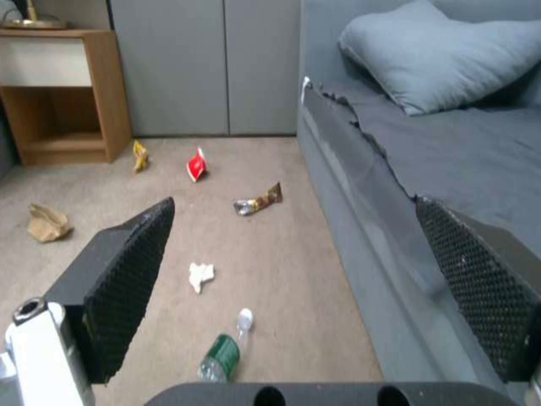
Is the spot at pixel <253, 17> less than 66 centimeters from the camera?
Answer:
No
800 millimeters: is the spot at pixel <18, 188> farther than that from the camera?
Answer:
Yes
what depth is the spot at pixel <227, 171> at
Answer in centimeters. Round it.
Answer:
Close to 127 centimeters.
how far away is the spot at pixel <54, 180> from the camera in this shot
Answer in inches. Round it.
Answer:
That's 47 inches.
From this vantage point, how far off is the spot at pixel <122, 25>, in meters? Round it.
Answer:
1.41 meters, roughly.
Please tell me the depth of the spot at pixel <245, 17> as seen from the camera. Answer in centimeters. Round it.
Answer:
The spot at pixel <245, 17> sits about 145 centimeters away.
